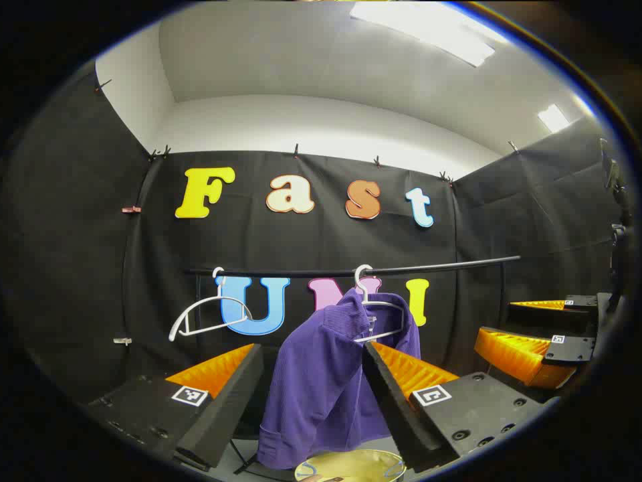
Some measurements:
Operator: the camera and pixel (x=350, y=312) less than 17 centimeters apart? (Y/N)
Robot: N
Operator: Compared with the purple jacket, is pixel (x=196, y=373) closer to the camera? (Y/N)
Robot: Y
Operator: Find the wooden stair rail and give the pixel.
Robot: Not in frame
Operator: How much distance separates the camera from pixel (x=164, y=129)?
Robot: 134.1 centimeters
